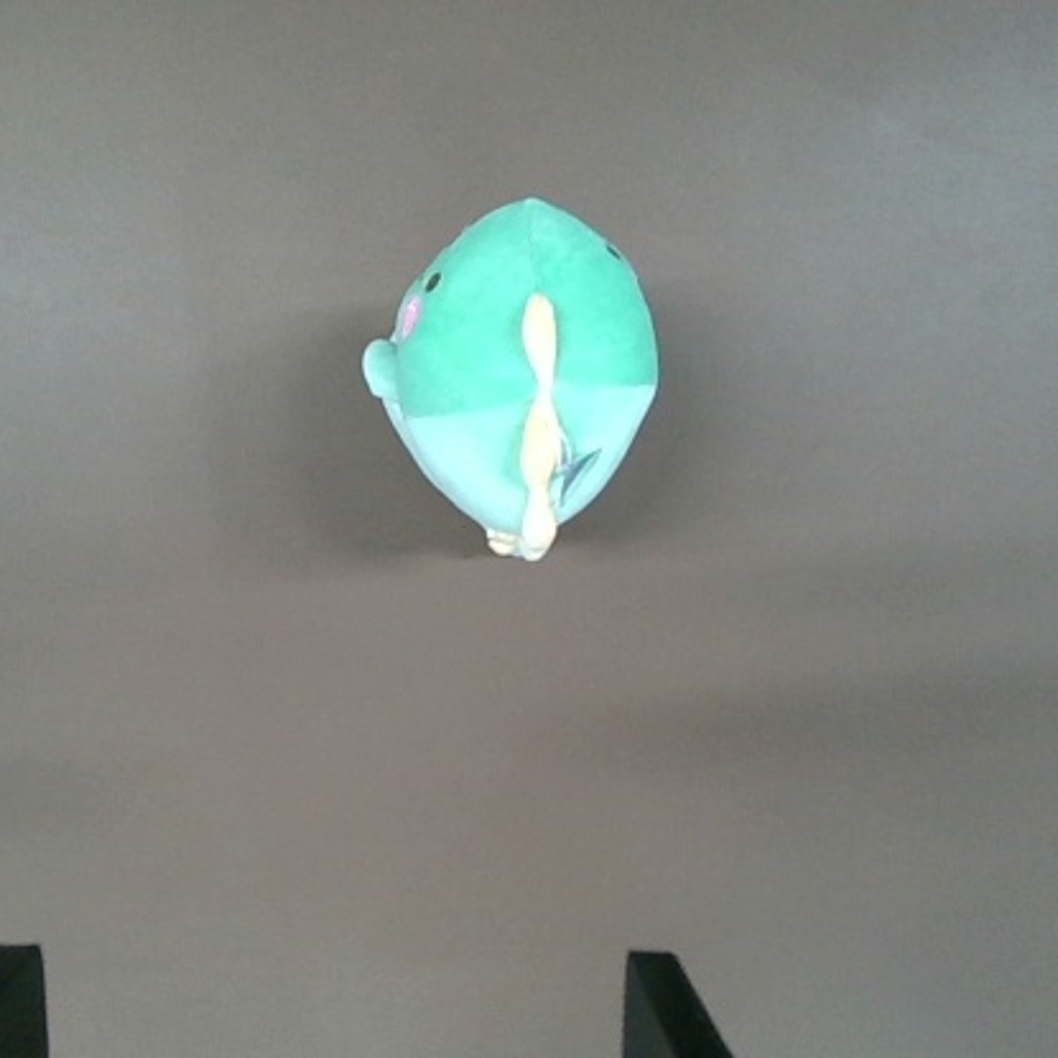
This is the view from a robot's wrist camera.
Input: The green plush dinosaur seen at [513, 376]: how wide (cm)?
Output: 10.9 centimeters
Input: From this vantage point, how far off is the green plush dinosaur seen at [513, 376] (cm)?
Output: 35.6 centimeters
